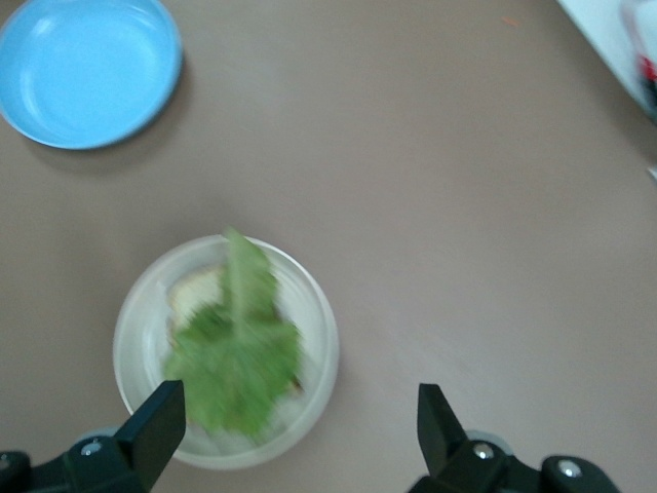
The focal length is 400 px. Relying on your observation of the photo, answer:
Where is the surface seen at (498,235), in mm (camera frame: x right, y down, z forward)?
(166, -12, 393)

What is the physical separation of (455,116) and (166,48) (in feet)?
1.050

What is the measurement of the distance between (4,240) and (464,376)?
47.9 cm

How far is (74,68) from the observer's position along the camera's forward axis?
440mm

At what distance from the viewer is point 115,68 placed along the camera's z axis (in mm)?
439

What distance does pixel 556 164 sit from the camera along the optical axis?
15.95 inches

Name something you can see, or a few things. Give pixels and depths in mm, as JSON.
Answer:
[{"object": "toast", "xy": [193, 293], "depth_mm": 373}, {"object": "leaf", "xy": [236, 359], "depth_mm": 335}, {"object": "beige plate", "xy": [320, 339], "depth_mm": 361}]

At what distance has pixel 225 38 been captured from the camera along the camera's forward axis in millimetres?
447

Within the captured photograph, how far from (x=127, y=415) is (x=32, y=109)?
0.340 meters

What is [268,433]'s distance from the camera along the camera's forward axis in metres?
0.347

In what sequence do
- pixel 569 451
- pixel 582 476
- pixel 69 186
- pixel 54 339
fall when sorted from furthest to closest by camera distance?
pixel 69 186 > pixel 54 339 > pixel 569 451 > pixel 582 476

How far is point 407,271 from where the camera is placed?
38.8 cm

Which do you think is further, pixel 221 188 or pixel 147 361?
pixel 221 188

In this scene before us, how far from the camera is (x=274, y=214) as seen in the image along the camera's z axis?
0.404 metres

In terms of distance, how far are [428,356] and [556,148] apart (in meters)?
0.253

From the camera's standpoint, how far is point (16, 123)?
0.408m

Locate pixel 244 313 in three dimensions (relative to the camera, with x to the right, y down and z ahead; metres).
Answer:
(-0.075, 0.057, 0.344)

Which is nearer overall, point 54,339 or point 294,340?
point 294,340
